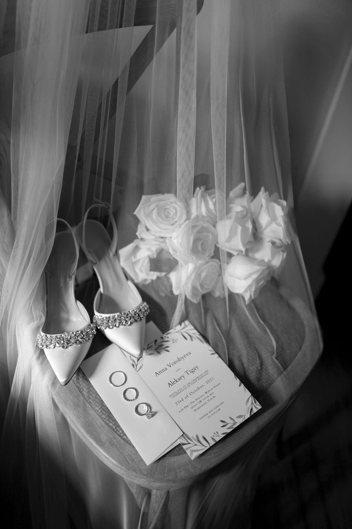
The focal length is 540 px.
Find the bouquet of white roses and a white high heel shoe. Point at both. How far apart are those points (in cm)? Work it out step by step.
Bouquet of white roses: at (205, 240), depth: about 76.0 cm
White high heel shoe: at (64, 310), depth: about 79.2 cm
Offset in the image plane: about 22.8 cm
Depth offset = 79.2 - 76.0 = 3.2 cm
Total distance = sqrt(offset in the image plane^2 + depth offset^2) = sqrt(22.8^2 + 3.2^2) = 23.0 cm
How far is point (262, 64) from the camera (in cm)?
72.4
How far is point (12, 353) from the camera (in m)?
0.748
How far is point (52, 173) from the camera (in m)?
0.650
